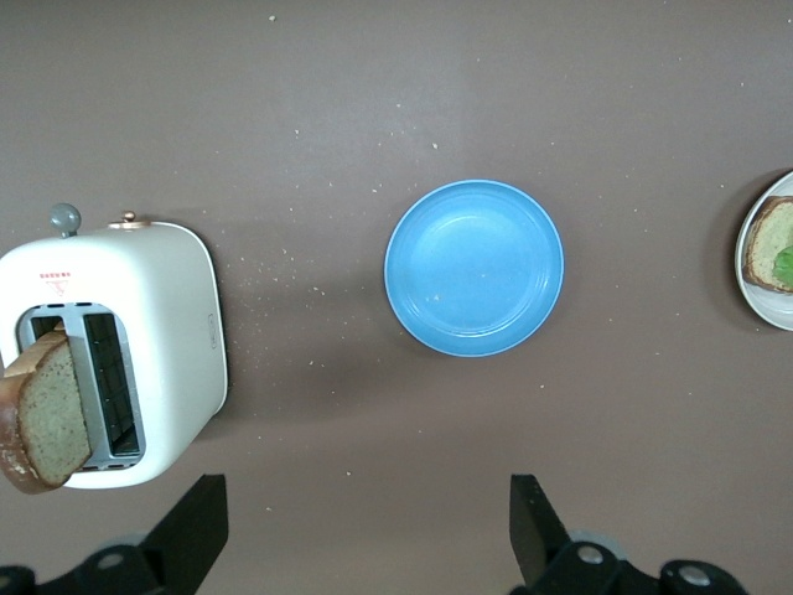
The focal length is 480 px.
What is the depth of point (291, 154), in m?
0.518
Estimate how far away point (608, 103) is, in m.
0.519
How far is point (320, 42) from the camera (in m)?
0.494
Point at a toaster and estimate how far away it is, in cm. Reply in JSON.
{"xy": [162, 310], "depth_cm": 40.7}
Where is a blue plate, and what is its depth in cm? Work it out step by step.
Position in the image: (475, 267)
Endpoints: (384, 268), (564, 268)
Span in the image = 564 − 384 = 180 px
True span ≈ 20.0 cm
Depth = focal length × true span ÷ span in the image = 480 × 20.0 ÷ 180 = 53.3 cm
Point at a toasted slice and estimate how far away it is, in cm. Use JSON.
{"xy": [47, 414], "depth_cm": 36.0}
